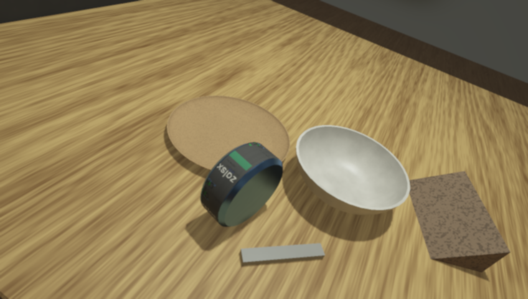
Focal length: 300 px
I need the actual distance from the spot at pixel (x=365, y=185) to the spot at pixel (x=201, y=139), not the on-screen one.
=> 22.5 cm
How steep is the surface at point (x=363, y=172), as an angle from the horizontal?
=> 37°
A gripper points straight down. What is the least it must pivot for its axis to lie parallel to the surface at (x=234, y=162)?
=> 65°
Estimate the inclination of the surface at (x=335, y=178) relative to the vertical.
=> 90°
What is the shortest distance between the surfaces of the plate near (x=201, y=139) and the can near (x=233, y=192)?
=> 1.1 cm
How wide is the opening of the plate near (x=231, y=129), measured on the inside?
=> 16.3 cm
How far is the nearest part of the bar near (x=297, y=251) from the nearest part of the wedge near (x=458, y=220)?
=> 13.3 cm
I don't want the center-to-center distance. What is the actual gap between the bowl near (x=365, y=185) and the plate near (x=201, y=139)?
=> 1.8 cm
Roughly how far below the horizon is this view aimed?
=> 39°
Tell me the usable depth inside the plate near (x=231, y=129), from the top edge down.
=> 1.0 cm
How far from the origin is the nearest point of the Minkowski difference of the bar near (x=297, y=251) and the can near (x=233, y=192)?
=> 2.3 cm
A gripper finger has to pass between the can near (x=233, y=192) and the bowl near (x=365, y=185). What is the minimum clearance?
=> 3.0 cm
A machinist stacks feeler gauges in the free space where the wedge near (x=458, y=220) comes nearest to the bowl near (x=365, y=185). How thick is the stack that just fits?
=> 4.9 cm
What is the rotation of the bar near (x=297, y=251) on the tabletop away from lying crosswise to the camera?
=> 12°
